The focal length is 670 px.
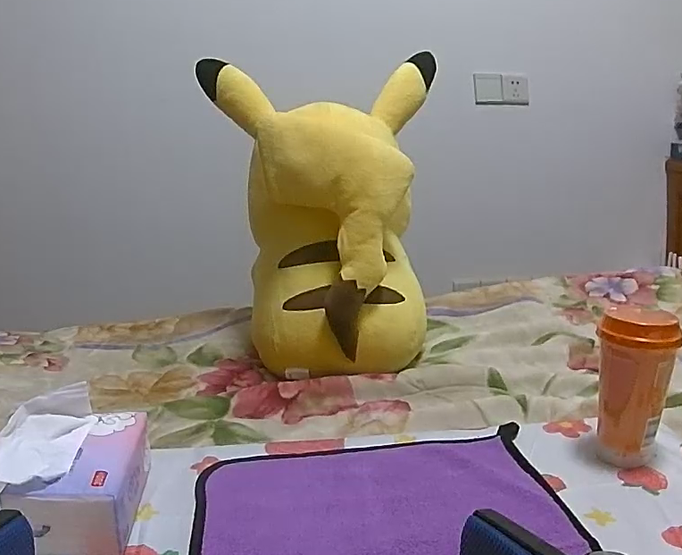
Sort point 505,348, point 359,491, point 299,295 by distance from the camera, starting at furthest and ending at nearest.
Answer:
point 505,348, point 299,295, point 359,491

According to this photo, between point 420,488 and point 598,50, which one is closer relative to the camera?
point 420,488

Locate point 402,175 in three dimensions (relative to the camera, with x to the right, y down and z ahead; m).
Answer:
(0.077, -0.126, 0.819)

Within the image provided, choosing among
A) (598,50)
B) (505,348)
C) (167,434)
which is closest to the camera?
(167,434)

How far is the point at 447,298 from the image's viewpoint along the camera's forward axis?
1145 millimetres

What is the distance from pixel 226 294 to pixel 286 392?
1097mm

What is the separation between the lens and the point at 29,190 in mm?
1696

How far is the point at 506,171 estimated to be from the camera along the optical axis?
6.246 feet

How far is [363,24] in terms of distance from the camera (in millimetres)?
1764

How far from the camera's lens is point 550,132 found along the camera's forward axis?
74.72 inches

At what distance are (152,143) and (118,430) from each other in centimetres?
135.1

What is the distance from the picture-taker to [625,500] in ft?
1.631

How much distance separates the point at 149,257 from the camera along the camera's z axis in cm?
178.7

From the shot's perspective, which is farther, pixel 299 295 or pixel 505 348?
pixel 505 348

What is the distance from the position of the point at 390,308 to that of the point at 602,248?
139.6 centimetres

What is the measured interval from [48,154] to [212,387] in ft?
3.821

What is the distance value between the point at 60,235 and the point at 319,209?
117.7 centimetres

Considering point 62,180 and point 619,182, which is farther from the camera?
point 619,182

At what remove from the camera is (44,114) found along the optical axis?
1.663 metres

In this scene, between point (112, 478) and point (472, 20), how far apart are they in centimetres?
172.0

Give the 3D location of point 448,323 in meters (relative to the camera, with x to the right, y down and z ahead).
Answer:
(0.170, 0.069, 1.041)

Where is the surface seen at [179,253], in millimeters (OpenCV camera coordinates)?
(-441, -70, 1799)

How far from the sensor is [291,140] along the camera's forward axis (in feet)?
2.602
